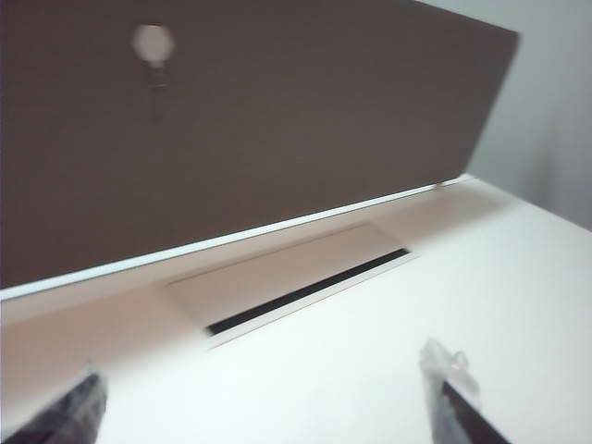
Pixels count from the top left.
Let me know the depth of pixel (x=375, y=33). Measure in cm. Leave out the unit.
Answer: 54.3
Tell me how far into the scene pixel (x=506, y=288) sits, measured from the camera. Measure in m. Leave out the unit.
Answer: 0.630
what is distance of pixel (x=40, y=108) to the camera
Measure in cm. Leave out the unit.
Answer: 32.8
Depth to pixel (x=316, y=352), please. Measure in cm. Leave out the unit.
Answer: 43.2
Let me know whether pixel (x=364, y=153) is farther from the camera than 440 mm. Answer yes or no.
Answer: Yes.
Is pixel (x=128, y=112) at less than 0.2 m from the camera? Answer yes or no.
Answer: No.
